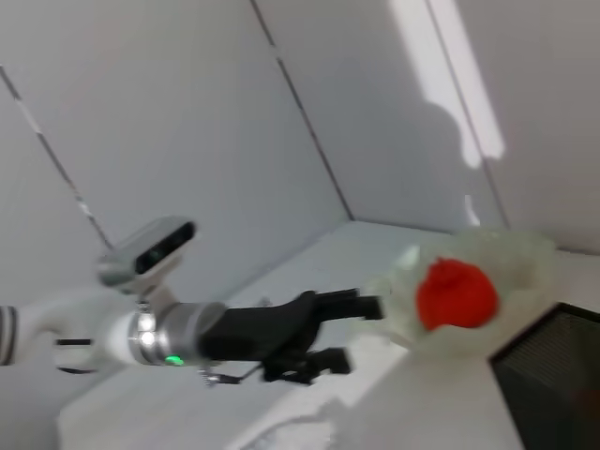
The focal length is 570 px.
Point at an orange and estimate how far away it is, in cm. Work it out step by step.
Position in the image: (457, 293)
Edge pixels: (416, 295), (495, 290)
Span in pixels = √((495 - 416)² + (295 - 290)²) = 79 px
Actual span ≈ 8.4 cm
Distance from the camera = focal length · actual span / span in pixels = 570 · 8.4 / 79 = 60.6 cm
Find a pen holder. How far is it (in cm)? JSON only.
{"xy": [553, 367], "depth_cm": 38.7}
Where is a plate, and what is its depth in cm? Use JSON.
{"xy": [511, 251], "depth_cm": 66.0}
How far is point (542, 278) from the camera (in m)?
0.583
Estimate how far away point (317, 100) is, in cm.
95.7
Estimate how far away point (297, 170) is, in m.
1.031
